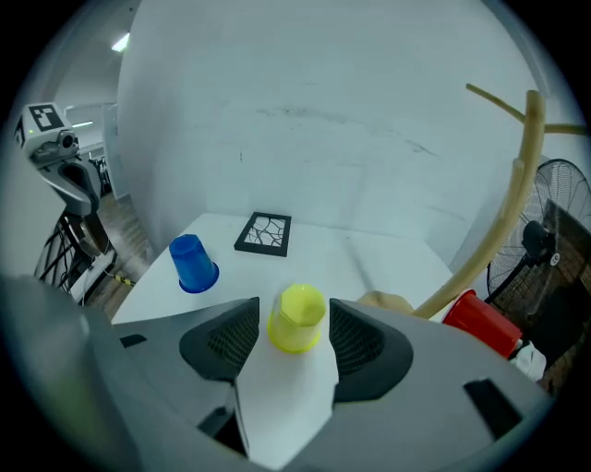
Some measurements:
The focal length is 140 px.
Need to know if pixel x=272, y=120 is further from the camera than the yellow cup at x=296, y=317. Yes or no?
yes

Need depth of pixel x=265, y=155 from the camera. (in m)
0.315 meters

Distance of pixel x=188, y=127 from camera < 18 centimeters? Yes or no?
no

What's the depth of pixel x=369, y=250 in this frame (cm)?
35.1 centimeters

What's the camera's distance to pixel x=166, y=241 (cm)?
48.8 centimeters

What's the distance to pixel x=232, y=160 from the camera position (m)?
0.321 meters

